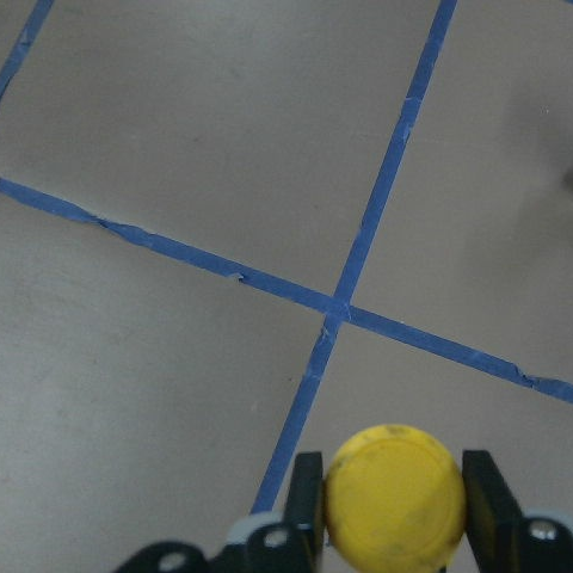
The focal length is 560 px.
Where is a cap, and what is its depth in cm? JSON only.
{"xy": [394, 490], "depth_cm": 13.9}
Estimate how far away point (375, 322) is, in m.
0.311
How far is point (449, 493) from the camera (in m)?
0.140
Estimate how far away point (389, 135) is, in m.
0.331
